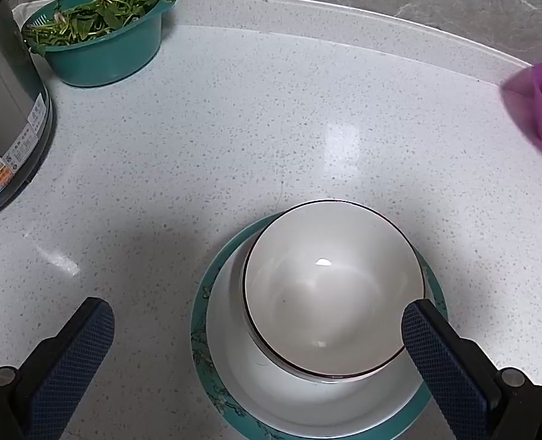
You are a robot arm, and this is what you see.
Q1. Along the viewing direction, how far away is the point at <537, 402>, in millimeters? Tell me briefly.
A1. The point at <537, 402> lies at roughly 51 millimeters from the camera.

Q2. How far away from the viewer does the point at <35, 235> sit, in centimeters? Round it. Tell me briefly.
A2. The point at <35, 235> sits 27 centimeters from the camera.

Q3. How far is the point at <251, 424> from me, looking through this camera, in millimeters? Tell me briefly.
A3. The point at <251, 424> is at a depth of 204 millimeters.

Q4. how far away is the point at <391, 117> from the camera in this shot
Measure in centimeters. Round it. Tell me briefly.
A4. From where the picture was taken, the point at <391, 117> is about 39 centimeters away.

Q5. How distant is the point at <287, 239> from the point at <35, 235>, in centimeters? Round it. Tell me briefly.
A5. A string stretched from the point at <35, 235> to the point at <287, 239> would measure 24 centimeters.

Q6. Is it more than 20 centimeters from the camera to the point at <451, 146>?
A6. Yes

